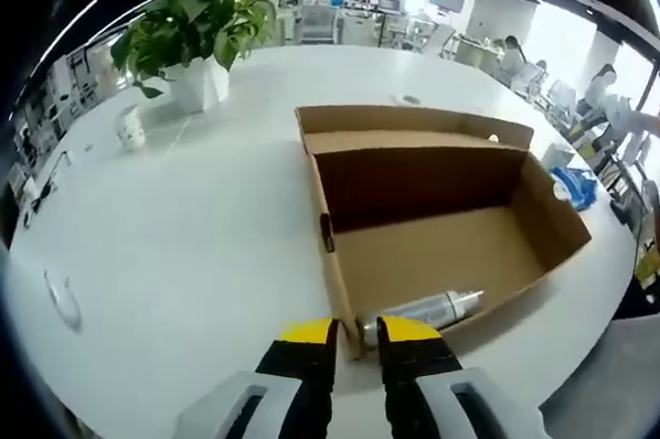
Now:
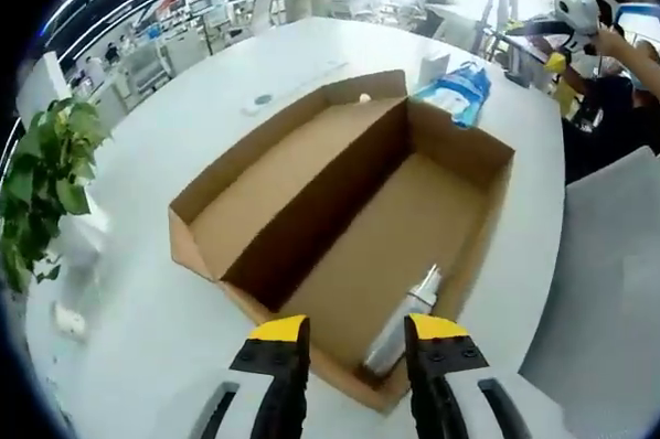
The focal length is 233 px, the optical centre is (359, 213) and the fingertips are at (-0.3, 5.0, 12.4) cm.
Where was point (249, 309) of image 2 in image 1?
[321, 198]
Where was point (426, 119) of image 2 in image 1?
[533, 178]
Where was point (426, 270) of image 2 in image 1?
[471, 290]
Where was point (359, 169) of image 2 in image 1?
[461, 177]
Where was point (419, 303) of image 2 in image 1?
[450, 308]
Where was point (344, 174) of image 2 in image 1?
[448, 170]
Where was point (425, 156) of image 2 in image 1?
[513, 212]
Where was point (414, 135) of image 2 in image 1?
[516, 189]
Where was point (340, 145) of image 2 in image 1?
[459, 143]
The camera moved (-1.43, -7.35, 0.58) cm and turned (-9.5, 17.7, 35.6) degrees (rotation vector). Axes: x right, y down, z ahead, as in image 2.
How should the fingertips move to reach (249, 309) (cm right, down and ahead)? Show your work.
In image 1: (321, 198)
Lens distortion: too large to triangulate
Depth by eye ≈ 14.0 cm
Right of the camera ≈ -7.6 cm
Down from the camera ≈ 6.7 cm
From the fingertips = (right, down, depth) - fingertips = (-7.6, 6.7, 14.0) - (-0.3, 5.0, 12.4) = (-7.3, 1.7, 1.6) cm
Would the fingertips close on that exact spot? no
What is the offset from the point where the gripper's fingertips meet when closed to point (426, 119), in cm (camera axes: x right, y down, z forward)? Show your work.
In image 1: (533, 178)
Lens distortion: too large to triangulate
Depth by eye ≈ 27.6 cm
Right of the camera ≈ 8.7 cm
Down from the camera ≈ -12.2 cm
From the fingertips = (right, down, depth) - fingertips = (8.7, -12.2, 27.6) - (-0.3, 5.0, 12.4) = (9.0, -17.2, 15.2) cm
Would the fingertips close on that exact spot? no
